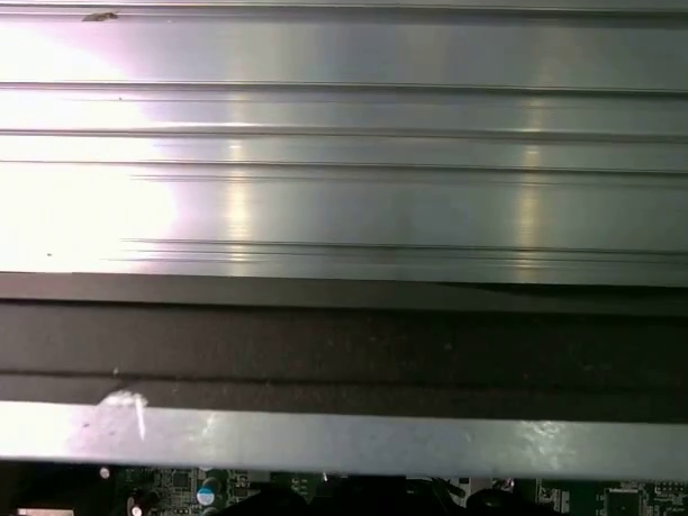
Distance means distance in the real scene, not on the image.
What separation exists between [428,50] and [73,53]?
18.0 cm

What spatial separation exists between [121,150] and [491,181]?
18.8cm

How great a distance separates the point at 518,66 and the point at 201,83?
15.8 centimetres

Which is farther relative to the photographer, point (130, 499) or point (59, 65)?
point (59, 65)

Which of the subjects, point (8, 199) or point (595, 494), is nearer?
point (595, 494)

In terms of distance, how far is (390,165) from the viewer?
0.738 ft

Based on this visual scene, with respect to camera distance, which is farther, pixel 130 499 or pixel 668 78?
pixel 668 78

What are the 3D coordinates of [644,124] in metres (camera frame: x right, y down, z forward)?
(0.150, -0.067, 0.223)

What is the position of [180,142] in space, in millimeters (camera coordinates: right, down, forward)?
(-83, -59, 227)

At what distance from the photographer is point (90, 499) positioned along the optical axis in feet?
0.59

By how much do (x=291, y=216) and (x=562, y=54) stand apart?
0.16 metres

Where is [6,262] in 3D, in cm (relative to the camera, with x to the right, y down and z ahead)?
(-17.3, 0.2, 22.4)

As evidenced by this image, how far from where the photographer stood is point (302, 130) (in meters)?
0.23

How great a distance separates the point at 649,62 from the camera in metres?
0.22

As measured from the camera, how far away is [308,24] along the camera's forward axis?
0.731ft

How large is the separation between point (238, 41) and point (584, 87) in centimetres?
17.3

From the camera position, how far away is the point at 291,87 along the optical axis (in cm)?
22.4

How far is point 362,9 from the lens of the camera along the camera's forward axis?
223mm

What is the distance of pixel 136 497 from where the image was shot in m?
0.19

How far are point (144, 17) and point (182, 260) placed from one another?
0.12 m

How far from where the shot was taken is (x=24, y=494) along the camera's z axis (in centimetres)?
17.4
